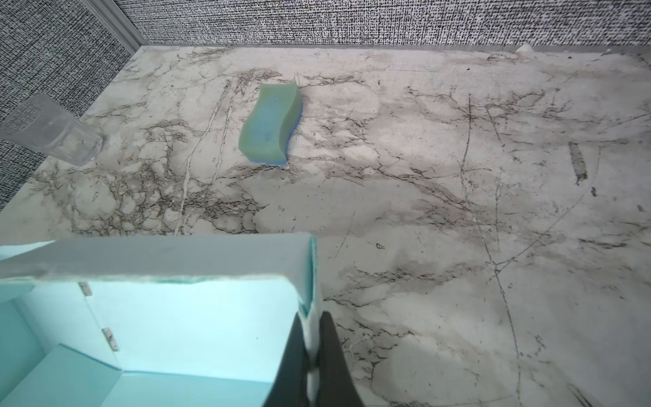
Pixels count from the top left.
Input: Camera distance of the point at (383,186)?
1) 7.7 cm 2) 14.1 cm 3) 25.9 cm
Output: 3
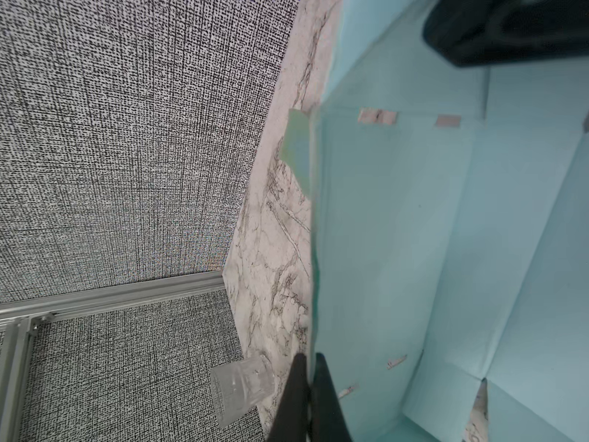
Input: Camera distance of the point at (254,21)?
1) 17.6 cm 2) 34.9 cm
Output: 2
